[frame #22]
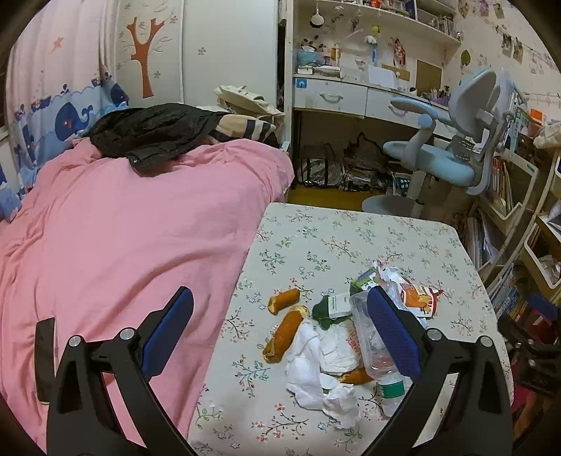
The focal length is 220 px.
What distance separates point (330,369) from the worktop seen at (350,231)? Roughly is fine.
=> Roughly 30 cm.
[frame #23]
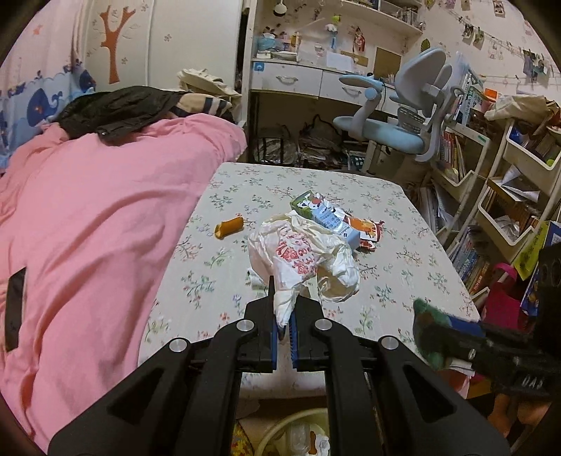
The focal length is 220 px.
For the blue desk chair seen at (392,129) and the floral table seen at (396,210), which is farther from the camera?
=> That's the blue desk chair.
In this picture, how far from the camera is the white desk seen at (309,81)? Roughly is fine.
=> I'd say 107 cm.
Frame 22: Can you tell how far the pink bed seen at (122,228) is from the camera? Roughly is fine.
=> It's 32 cm away.
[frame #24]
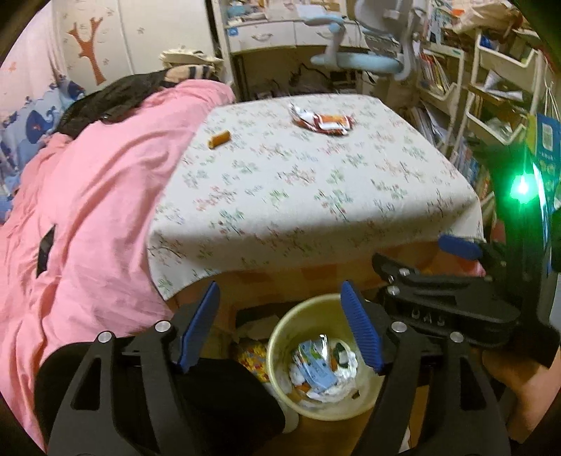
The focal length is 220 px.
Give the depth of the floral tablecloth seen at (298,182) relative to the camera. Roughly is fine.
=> Estimated at 28 cm.
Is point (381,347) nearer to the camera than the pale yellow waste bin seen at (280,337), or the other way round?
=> Point (381,347), by the look of it.
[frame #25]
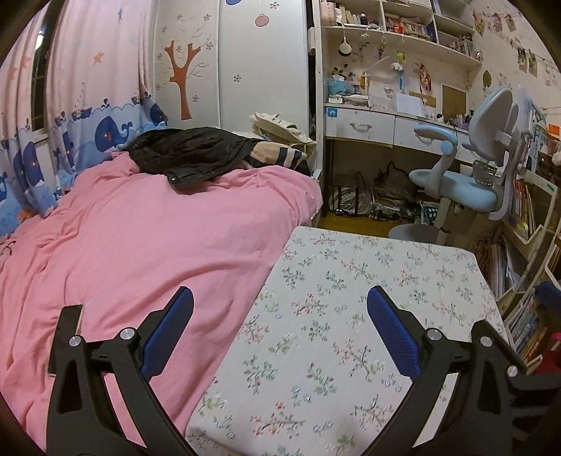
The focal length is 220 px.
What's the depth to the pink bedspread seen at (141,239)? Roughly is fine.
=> Maybe 38 cm.
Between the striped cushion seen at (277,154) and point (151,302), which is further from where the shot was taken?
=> The striped cushion seen at (277,154) sits farther back.
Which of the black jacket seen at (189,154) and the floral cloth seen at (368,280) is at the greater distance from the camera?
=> the black jacket
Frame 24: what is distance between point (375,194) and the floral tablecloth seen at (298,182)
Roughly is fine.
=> Roughly 10 cm in a straight line.
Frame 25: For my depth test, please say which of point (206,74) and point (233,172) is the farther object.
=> Point (206,74) is farther.
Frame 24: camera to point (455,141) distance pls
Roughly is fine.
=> About 69 cm from the camera.
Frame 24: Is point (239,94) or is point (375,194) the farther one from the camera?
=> Point (239,94) is deeper.
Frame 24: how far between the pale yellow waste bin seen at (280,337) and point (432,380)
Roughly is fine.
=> Roughly 31 cm.
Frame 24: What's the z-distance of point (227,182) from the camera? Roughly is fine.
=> Around 30 cm.
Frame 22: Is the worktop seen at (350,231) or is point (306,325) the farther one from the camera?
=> Looks like the worktop seen at (350,231).
